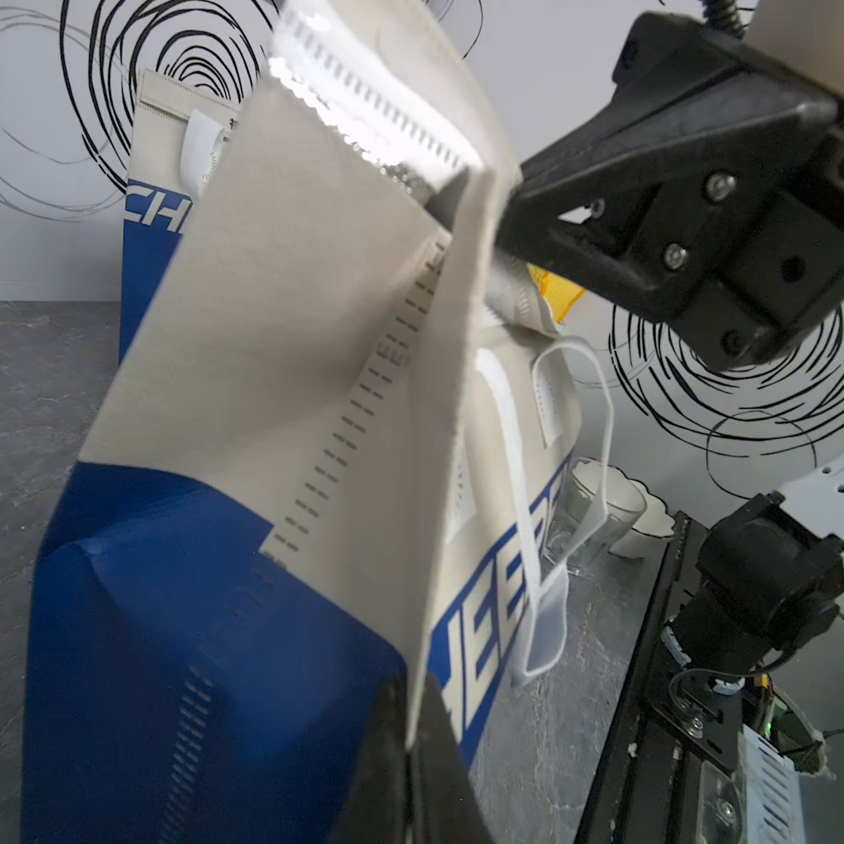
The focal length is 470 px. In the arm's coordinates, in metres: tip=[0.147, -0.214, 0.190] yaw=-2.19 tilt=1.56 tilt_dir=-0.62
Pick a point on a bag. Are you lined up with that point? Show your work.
Bag: at (331, 441)
Spot straight below the gripper: below the image
Offset right in the image ≈ -0.030 m
Offset up in the image ≈ 0.018 m
Image right, in the arm's axes = (cos(yaw), sin(yaw)) = (cos(-2.19), sin(-2.19)) = (-0.580, -0.814)
Image up, in the arm's axes = (-sin(yaw), cos(yaw)) = (0.814, -0.580)
Move = offset right × image right + offset up × image up = -0.030 × (-0.580, -0.814) + 0.018 × (0.814, -0.580) = (0.032, 0.014) m
Target = tip + move = (0.147, -0.214) + (0.032, 0.014) = (0.179, -0.200) m
Length of the move = √(0.032² + 0.014²) = 0.035 m
Lined up (within 0.02 m)? 0.035 ≥ 0.02, so no
